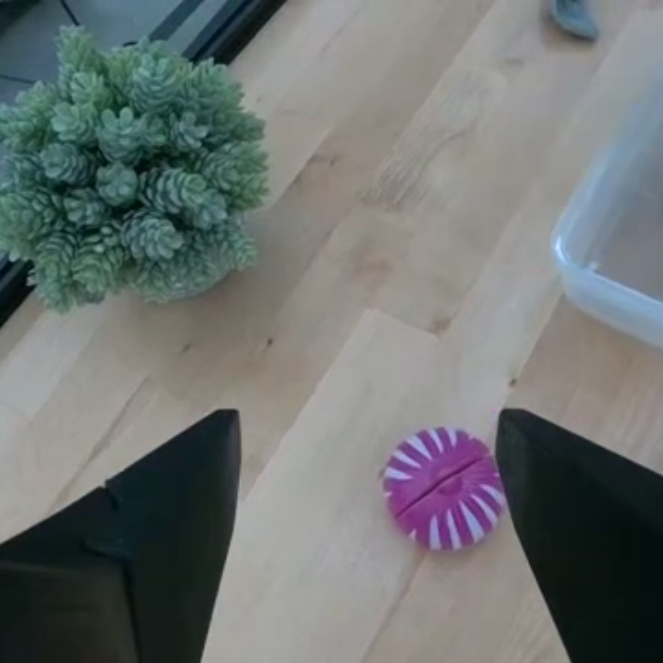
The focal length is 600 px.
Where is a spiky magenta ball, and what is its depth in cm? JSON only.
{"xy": [444, 492], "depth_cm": 26.0}
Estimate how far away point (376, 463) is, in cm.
30.9
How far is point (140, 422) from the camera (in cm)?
34.0
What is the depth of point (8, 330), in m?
0.384
